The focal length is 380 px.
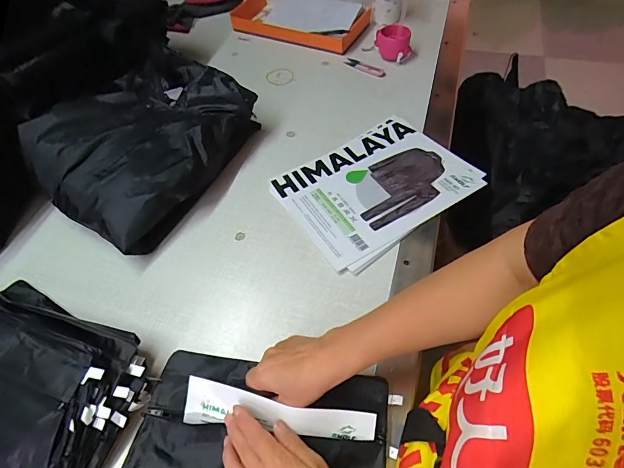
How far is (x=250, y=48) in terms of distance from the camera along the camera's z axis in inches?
36.57

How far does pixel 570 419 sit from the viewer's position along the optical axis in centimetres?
18.4

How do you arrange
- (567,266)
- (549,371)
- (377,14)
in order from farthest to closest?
(377,14)
(567,266)
(549,371)

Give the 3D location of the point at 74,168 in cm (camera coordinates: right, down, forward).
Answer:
(-37.2, -10.3, 59.5)

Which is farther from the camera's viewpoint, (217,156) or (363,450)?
(217,156)

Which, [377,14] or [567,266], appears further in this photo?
[377,14]

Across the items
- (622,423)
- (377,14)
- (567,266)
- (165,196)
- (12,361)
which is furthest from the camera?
(377,14)

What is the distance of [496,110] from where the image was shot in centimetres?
99.8

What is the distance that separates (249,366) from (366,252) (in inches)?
8.75

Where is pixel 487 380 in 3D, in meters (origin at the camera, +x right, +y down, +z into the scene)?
(0.107, 0.090, 0.232)

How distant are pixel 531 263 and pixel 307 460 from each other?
27.4 centimetres

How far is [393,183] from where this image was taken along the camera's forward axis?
2.019 feet

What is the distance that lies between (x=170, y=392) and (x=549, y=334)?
1.289 feet

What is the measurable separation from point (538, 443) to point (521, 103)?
1018 millimetres

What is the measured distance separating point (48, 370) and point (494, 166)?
102.7cm

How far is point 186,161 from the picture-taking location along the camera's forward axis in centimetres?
58.5

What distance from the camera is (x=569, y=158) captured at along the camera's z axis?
97.2 centimetres

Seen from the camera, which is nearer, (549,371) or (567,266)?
(549,371)

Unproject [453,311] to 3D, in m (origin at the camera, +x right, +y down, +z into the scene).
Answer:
(0.131, 0.071, 0.351)

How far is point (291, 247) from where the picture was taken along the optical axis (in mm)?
566

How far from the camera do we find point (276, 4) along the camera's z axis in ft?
3.671

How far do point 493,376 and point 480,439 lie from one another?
37mm

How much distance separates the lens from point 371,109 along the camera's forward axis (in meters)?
0.911
